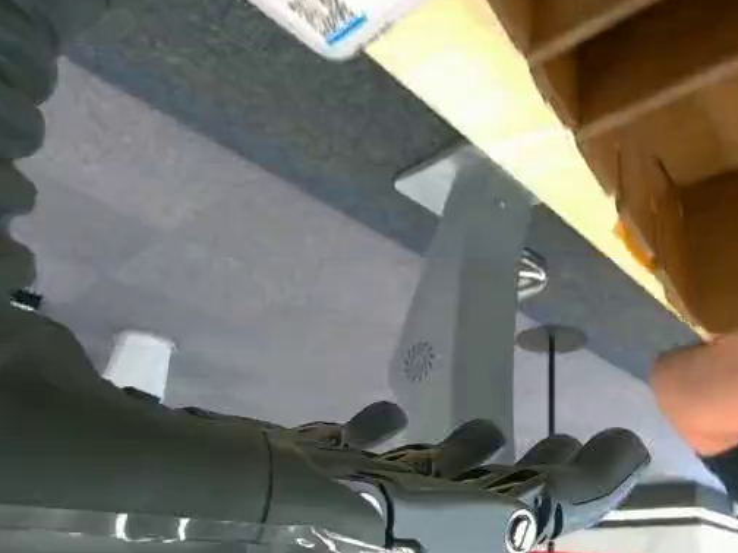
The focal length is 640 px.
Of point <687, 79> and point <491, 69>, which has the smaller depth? point <687, 79>
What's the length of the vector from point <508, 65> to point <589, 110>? 12.9 cm
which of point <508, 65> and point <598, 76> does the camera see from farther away point <508, 65>
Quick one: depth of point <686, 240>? 21.8 cm
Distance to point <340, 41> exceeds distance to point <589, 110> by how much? 8.0 cm
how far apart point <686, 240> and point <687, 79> 8.0 cm
